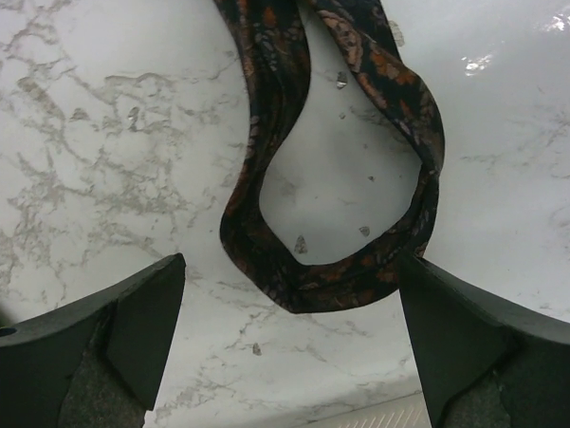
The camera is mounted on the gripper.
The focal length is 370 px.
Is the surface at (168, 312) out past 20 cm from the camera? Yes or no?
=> no
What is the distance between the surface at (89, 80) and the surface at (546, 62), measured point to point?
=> 19.2 cm
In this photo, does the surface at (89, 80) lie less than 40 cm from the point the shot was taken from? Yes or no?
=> yes
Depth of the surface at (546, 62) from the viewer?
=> 13.1 cm
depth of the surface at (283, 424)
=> 26.5 cm
